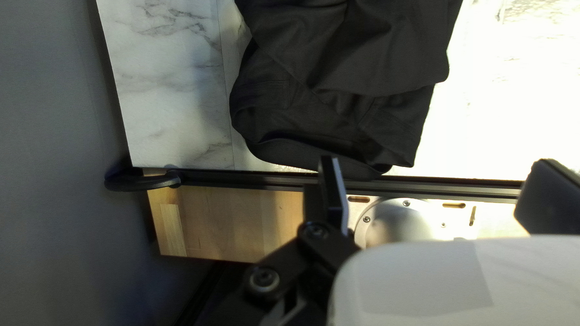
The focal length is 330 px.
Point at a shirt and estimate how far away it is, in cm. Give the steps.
Pixel: (338, 72)
Edges: (232, 88), (433, 88)
Apparent size = 433 - 232 = 201 px
Real size ≈ 21.5 cm
Depth = focal length × real size / apparent size = 330 × 21.5 / 201 = 35.3 cm
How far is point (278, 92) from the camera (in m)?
0.363
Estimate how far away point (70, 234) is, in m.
0.411
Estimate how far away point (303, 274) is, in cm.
9.7
